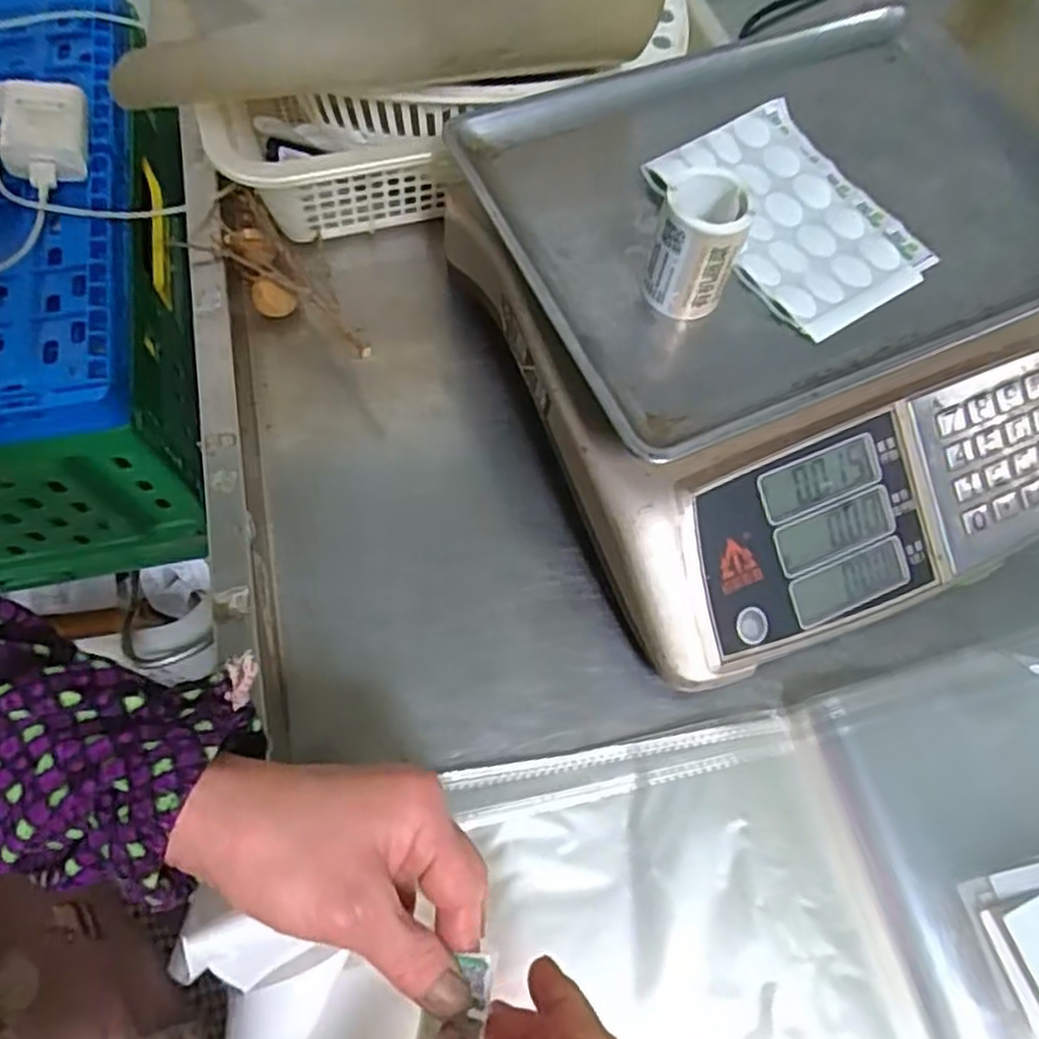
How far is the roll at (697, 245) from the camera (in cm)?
38.3
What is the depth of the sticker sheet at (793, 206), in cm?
43.2
